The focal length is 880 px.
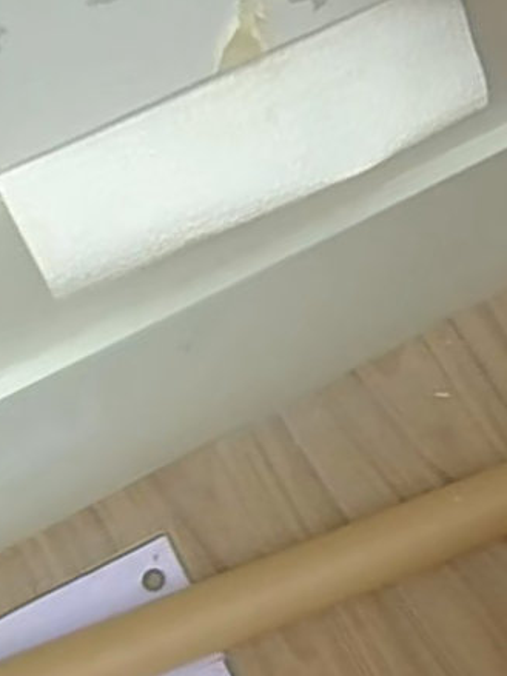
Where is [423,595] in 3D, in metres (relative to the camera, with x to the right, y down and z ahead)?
(0.101, 0.153, 0.505)

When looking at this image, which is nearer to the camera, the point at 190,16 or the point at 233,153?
the point at 190,16

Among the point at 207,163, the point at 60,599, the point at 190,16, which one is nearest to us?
the point at 190,16

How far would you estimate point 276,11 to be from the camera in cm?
29.1

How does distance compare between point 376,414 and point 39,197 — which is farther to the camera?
point 376,414

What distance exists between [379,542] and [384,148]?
249 millimetres

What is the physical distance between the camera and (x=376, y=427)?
1.814 ft

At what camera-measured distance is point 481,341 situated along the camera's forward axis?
0.572 metres

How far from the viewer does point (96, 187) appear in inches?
11.79

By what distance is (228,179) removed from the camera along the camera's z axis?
1.020ft

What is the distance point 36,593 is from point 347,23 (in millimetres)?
378

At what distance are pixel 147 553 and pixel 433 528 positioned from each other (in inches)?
6.83

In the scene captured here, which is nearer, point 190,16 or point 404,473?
point 190,16

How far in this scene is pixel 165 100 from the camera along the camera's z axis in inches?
11.89

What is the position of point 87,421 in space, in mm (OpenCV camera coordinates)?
(-101, 51, 541)

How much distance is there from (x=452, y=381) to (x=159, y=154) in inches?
12.43

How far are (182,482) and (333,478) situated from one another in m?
0.094

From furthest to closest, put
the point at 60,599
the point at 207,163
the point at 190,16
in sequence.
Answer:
the point at 60,599, the point at 207,163, the point at 190,16

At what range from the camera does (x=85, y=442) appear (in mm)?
541

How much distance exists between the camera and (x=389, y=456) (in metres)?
0.543

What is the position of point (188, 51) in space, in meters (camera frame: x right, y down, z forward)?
(-0.020, -0.090, 0.289)

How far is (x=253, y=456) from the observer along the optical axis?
1.803 feet

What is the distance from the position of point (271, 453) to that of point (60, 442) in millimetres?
130
